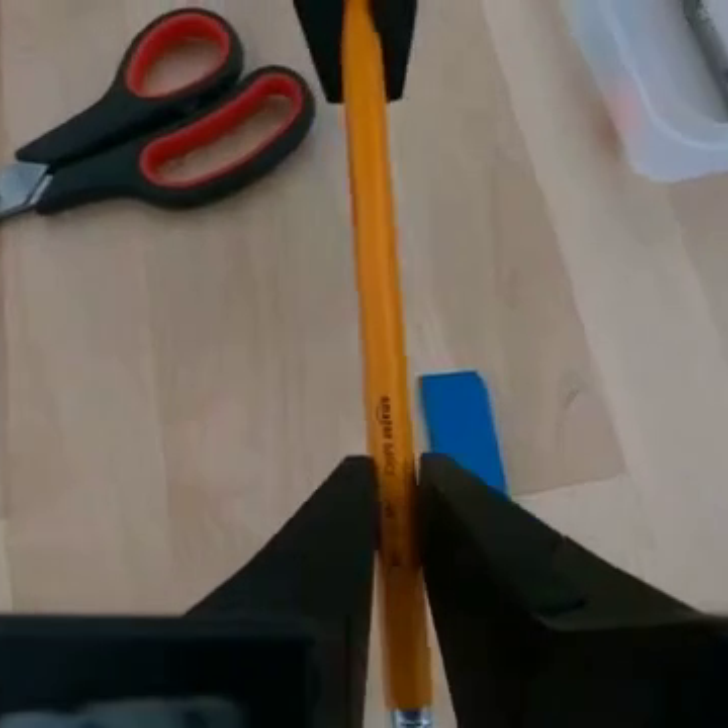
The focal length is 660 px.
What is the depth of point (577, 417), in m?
0.209
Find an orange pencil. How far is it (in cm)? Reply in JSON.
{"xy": [391, 441], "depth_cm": 10.2}
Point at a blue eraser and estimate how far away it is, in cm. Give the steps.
Location: (458, 423)
Edges: (429, 441), (494, 428)
Span in pixels = √((494 − 429)² + (441 − 428)²) = 66 px
Physical span ≈ 2.1 cm
Depth = focal length × physical span / span in pixels = 660 × 2.1 / 66 = 21.0 cm
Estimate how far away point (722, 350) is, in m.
0.219
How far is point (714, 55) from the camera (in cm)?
25.0
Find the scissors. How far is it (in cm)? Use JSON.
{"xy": [98, 160], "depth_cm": 22.0}
